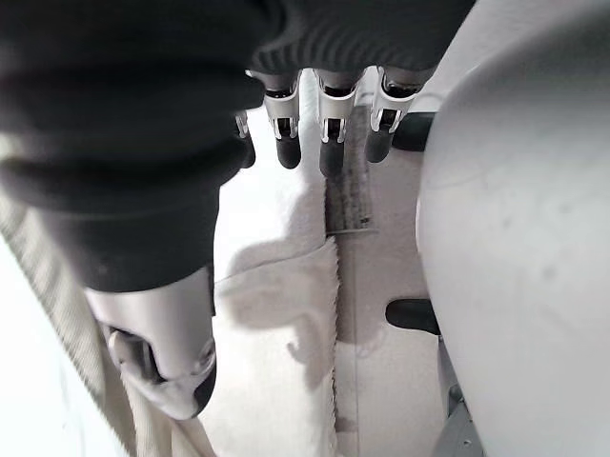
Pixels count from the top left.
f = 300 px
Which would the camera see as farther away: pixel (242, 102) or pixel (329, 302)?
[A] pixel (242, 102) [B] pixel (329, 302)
[B]
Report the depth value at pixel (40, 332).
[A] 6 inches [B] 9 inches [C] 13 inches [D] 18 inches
[C]
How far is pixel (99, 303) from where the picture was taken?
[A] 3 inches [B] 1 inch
[A]
